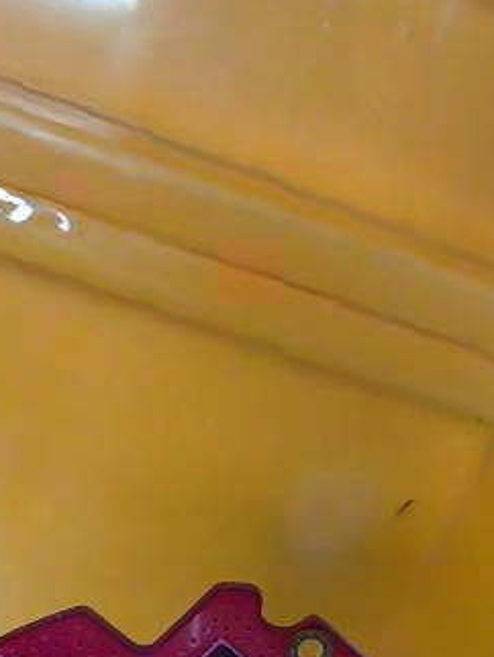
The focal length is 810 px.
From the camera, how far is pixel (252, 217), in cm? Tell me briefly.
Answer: 17.8 centimeters or so.
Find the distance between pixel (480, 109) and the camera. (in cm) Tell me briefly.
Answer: That's 24.2 centimeters.
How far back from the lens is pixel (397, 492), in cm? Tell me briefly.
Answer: 26.5 centimeters from the camera.
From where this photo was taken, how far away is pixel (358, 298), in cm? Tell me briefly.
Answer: I'd say 18.4 centimeters.
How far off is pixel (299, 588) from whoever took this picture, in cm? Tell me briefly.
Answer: I'd estimate 27.0 centimeters.
